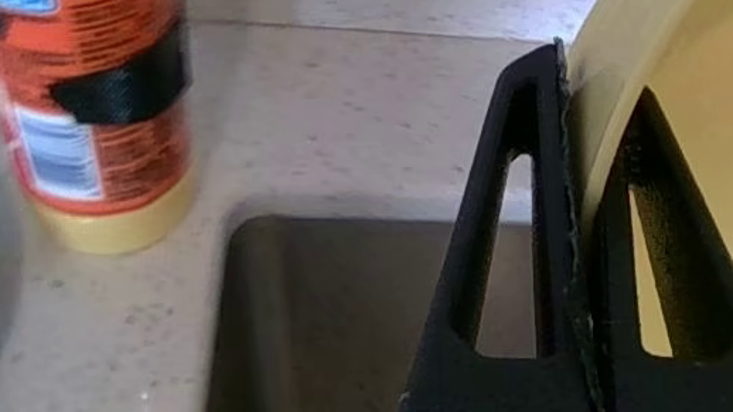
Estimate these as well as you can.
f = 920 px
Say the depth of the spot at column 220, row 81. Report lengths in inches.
~15.0 in

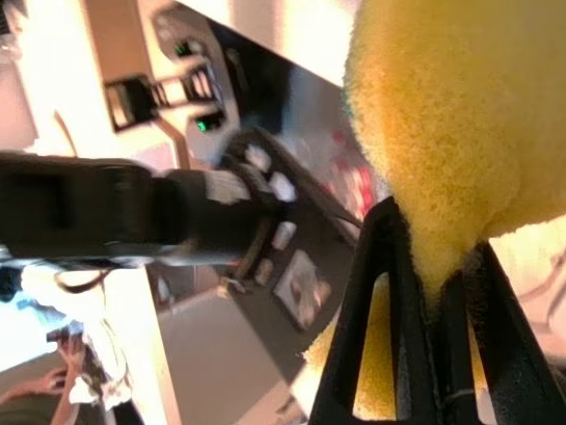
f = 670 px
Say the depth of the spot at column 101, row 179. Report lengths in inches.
~20.2 in

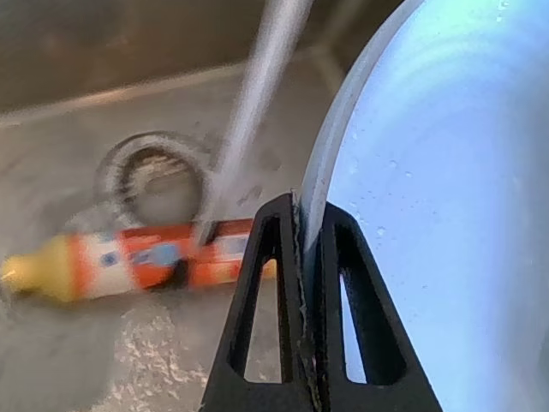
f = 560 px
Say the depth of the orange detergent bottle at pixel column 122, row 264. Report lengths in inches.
~17.3 in

